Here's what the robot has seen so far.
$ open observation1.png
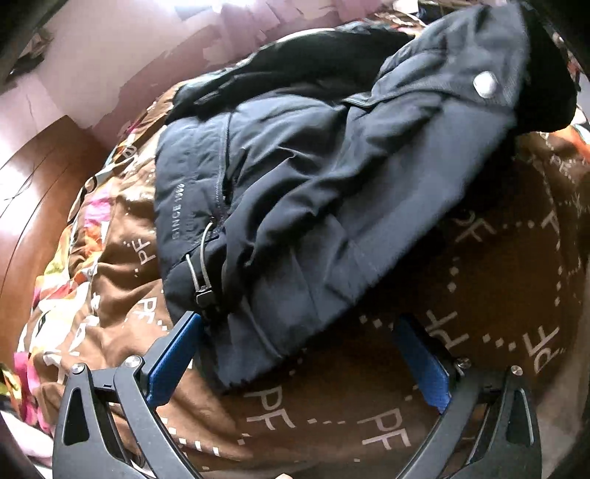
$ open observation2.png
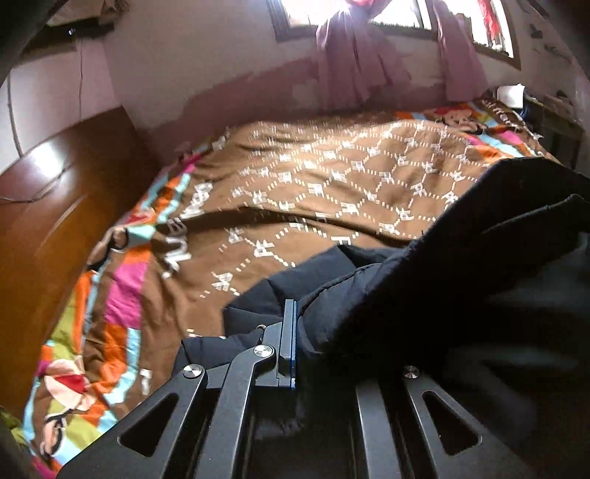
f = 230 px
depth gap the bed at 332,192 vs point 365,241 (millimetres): 99
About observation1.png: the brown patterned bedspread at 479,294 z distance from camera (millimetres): 84
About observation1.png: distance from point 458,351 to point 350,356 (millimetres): 58
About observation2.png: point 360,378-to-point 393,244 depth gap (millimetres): 237
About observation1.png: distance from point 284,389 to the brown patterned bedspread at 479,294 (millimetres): 112
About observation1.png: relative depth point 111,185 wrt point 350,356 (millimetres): 333
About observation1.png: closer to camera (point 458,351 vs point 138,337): point 458,351
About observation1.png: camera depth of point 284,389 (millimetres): 102
